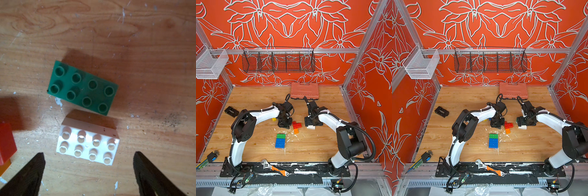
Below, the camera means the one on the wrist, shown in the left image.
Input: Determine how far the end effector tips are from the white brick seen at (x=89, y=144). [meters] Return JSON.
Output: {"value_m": 0.024}
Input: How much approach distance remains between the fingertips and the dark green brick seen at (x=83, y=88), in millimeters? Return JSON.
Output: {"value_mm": 36}
